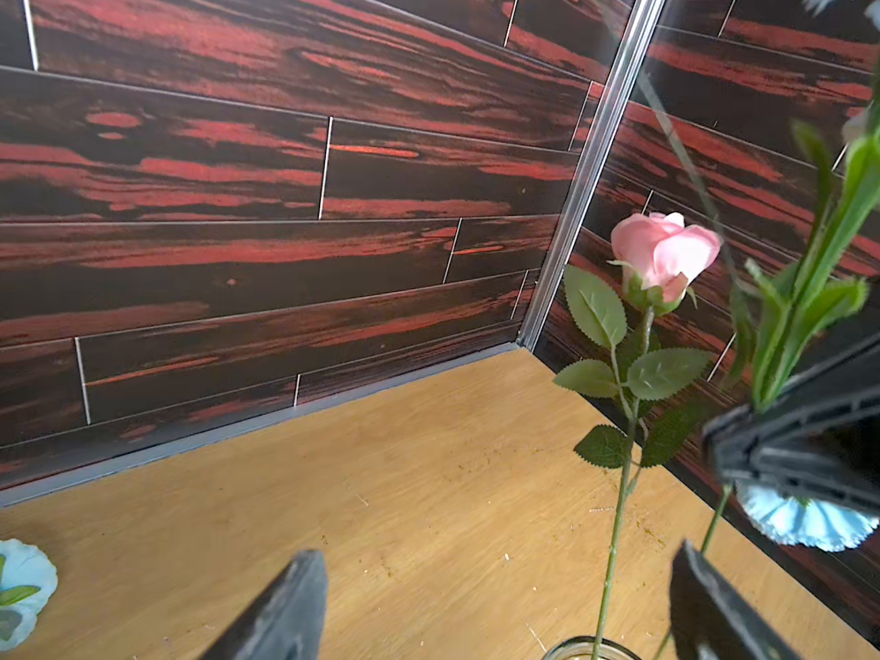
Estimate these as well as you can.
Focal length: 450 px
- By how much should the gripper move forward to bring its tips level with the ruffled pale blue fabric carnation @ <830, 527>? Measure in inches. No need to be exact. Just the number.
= 2
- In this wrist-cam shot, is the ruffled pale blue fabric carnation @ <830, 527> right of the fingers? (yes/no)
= Yes
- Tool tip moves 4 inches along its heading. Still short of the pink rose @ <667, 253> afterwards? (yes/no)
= Yes
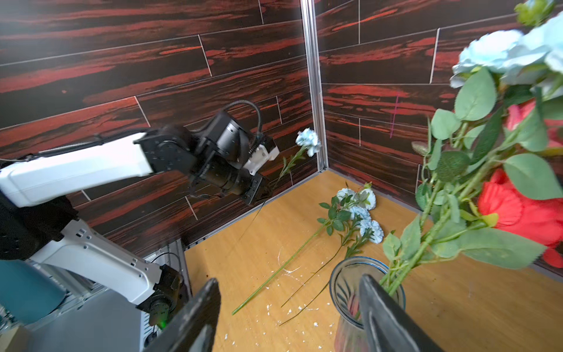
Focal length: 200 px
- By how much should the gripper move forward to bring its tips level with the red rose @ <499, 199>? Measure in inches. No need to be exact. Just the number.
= 4
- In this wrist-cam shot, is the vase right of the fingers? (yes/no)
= Yes
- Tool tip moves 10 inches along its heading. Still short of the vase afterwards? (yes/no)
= No
